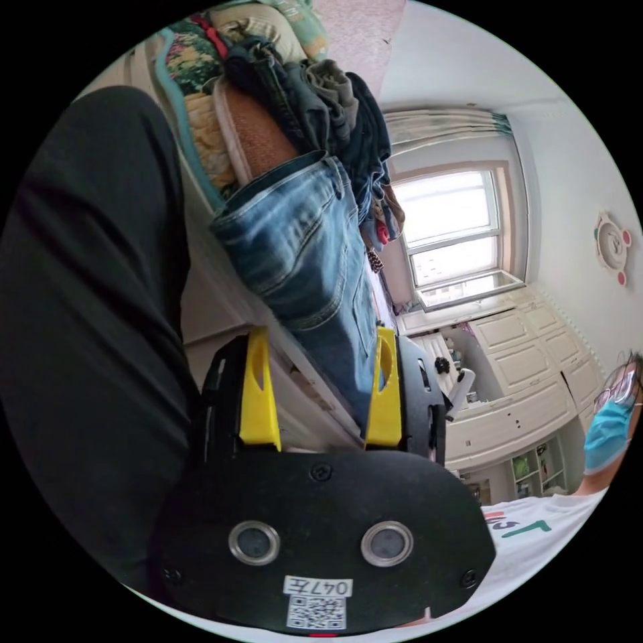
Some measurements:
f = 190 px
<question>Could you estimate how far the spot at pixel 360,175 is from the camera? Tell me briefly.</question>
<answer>Approximately 0.4 metres.</answer>
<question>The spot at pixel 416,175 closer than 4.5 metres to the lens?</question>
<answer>yes</answer>
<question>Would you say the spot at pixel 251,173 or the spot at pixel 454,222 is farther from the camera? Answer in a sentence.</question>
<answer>I'd go with the spot at pixel 454,222.</answer>
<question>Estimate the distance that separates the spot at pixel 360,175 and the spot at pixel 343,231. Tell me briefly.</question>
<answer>Straight line: 0.2 metres.</answer>
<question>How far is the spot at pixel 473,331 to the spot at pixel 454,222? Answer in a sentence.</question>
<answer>The distance is about 2.5 metres.</answer>
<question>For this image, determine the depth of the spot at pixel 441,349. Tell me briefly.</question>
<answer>Somewhere near 2.8 metres.</answer>
